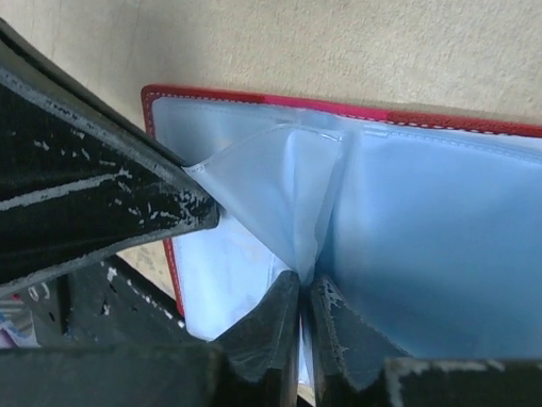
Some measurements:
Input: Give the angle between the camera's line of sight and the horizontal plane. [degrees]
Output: 47 degrees.
